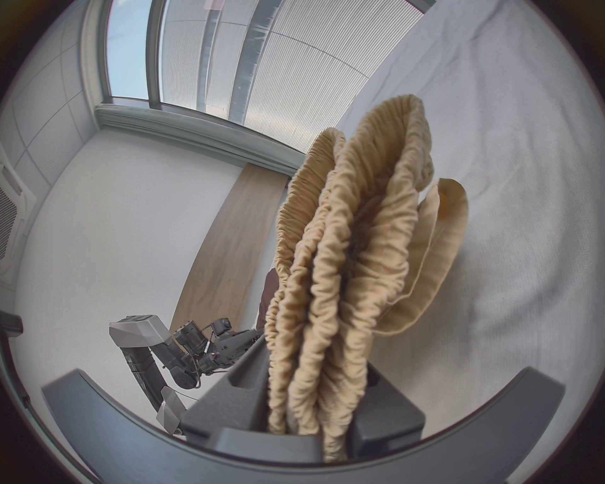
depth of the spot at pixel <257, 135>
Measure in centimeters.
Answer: 113.1 cm
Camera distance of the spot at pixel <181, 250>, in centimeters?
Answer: 93.9 cm
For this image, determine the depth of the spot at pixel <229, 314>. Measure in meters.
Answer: 0.869 m
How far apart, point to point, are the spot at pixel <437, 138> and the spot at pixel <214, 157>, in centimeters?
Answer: 163.0 cm
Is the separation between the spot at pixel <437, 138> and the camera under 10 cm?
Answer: no
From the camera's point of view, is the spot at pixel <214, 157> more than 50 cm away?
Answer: yes
